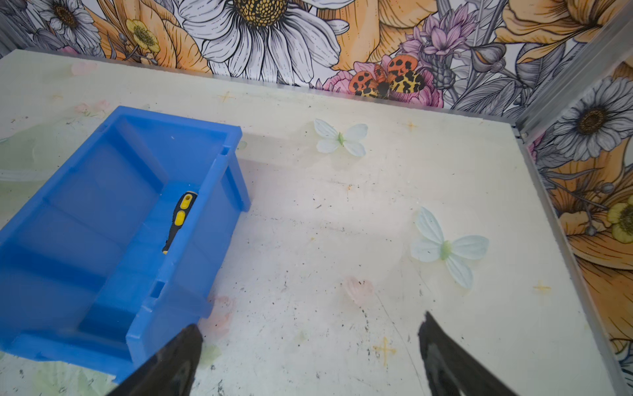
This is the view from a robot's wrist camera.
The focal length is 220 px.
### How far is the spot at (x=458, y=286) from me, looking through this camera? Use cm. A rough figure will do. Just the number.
29

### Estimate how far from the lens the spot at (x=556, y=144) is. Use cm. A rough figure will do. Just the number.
43

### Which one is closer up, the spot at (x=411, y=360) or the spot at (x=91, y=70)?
spot at (x=411, y=360)

